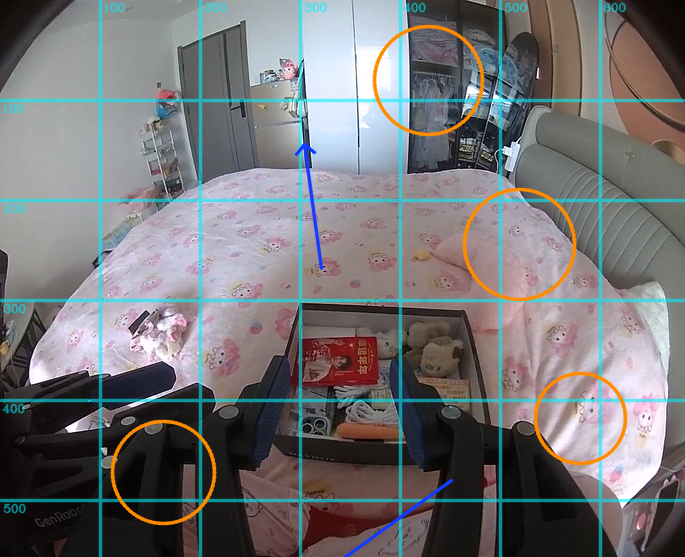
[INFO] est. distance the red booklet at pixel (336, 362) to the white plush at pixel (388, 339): 9.9 cm.
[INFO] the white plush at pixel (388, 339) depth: 44.5 cm.
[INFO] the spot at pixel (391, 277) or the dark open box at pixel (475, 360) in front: The dark open box at pixel (475, 360).
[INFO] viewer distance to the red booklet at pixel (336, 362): 41.5 cm.
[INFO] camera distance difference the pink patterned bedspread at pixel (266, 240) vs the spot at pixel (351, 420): 45.8 cm.
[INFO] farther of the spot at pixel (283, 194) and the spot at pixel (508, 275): The spot at pixel (283, 194).
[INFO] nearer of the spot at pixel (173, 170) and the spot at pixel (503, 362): The spot at pixel (503, 362).
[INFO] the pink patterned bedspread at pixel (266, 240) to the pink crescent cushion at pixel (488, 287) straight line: 64.9 cm.
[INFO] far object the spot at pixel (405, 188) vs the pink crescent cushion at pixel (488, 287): The spot at pixel (405, 188).
